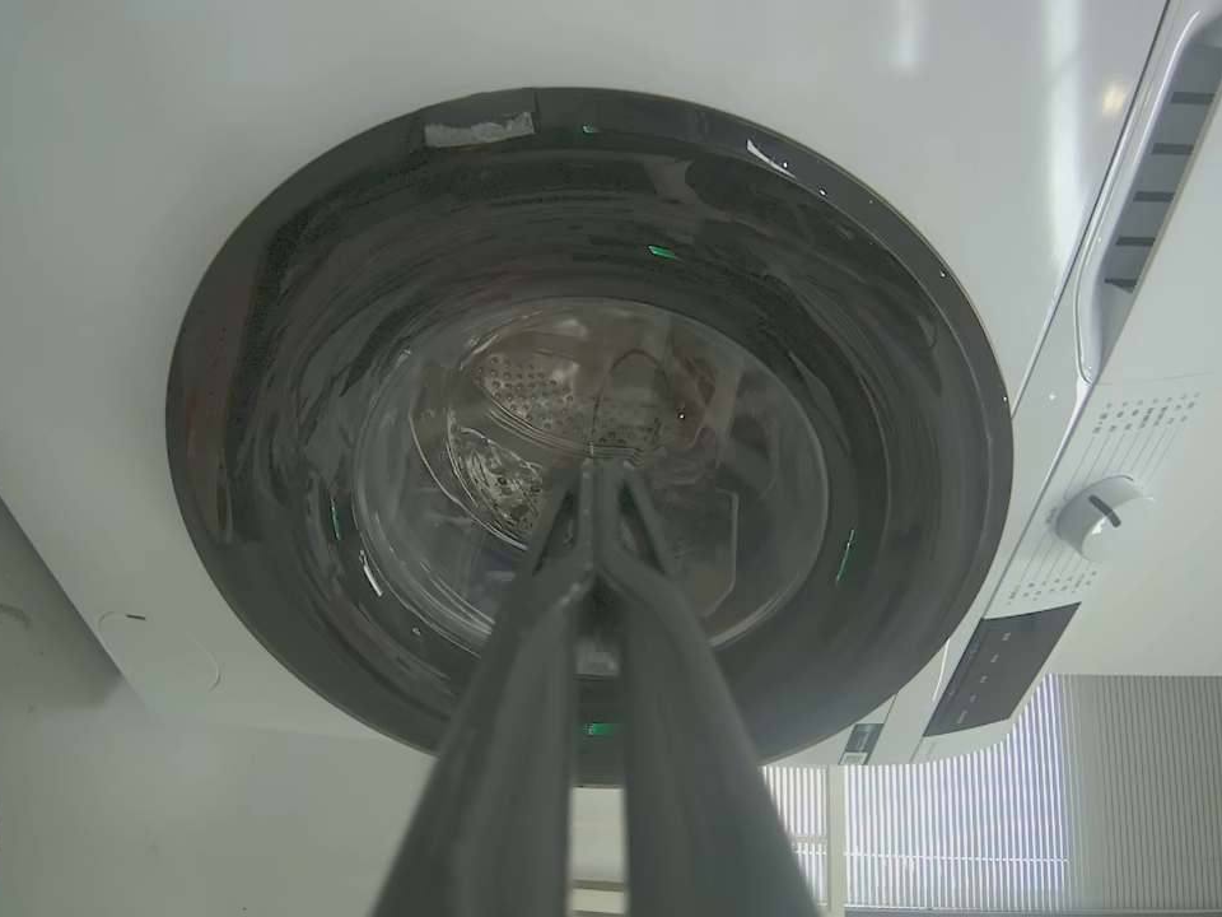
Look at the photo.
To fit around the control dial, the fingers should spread 6 cm.
